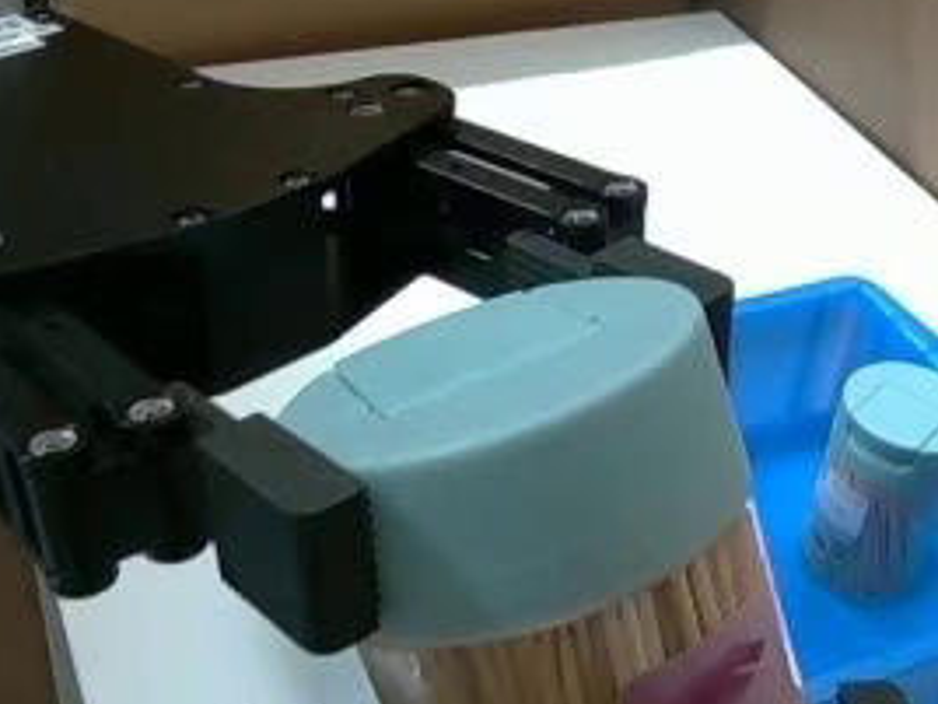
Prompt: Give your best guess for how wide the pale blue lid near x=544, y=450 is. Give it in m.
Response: 0.037

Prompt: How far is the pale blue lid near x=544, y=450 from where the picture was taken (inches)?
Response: 5.1

